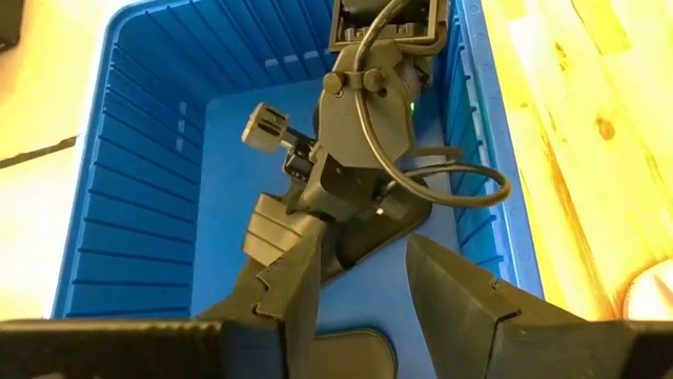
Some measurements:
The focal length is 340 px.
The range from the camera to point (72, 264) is 34.7cm.
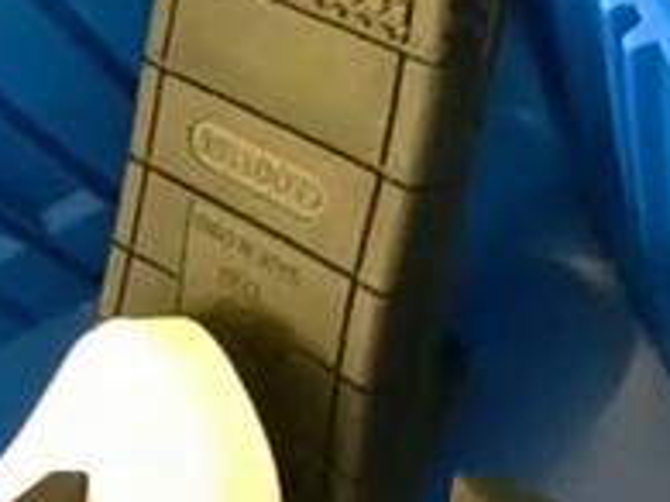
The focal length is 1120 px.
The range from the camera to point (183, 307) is 27.1cm.
